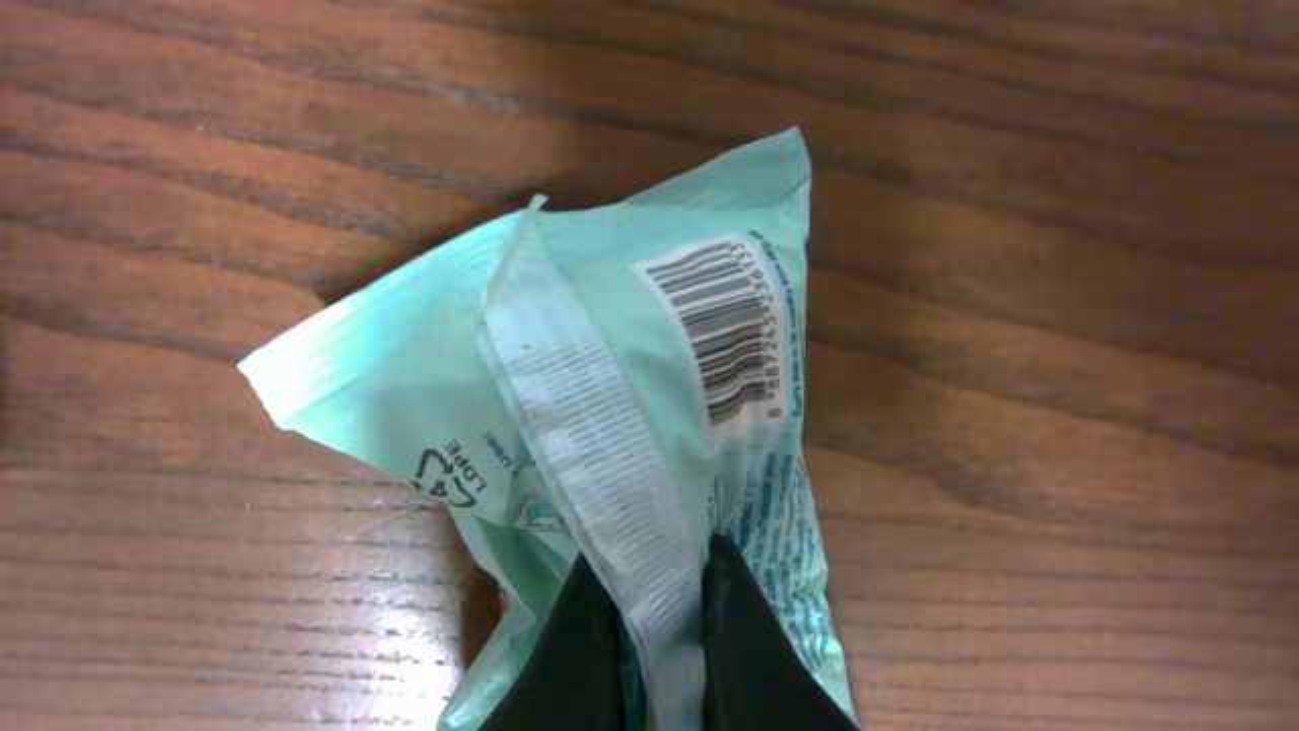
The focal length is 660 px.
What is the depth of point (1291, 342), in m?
0.122
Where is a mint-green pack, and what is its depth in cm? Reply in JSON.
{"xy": [561, 374], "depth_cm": 8.5}
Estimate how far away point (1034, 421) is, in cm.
11.7
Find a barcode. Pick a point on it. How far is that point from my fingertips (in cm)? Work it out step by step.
Where the fingertips would meet: pixel (642, 605), depth ≈ 9.5 cm
Barcode: pixel (711, 277), depth ≈ 9.7 cm
Ahead = object depth − fingertip depth = 9.7 − 9.5 = 0.2 cm
Right of the fingertips ≈ 1.0 cm
Down from the fingertips ≈ -4.7 cm
Total distance = √(ahead² + right² + down²) = √(0.2² + 1.0² + (-4.7)²) = 4.8 cm
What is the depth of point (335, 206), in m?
0.105
